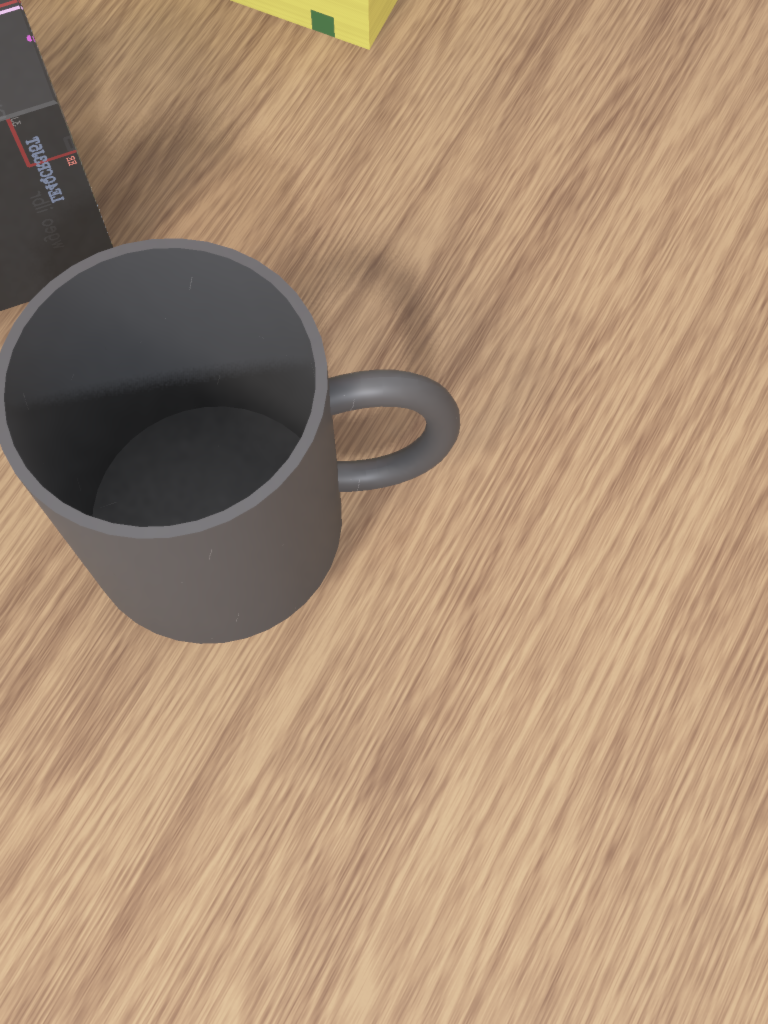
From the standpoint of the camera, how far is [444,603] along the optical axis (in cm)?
38.5

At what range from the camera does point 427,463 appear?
0.36 m

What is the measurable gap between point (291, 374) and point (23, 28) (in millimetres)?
129

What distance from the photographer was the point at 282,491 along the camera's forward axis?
0.973ft

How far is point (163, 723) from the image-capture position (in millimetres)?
372

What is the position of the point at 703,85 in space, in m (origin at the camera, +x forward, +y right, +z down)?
(0.458, 0.122, -0.163)

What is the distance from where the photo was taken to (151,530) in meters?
0.29

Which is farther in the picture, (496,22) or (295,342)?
(496,22)

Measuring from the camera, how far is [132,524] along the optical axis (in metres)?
0.39

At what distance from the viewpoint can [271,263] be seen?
43.1 cm

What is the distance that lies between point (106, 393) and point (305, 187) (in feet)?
0.41

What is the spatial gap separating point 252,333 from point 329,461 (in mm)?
49

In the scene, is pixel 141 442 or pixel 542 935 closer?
pixel 542 935

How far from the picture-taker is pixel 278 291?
31.2cm

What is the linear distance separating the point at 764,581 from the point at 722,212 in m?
0.14

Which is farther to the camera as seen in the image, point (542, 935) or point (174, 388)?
point (174, 388)

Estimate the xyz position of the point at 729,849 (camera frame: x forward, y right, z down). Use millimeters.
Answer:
(358, 103, 101)
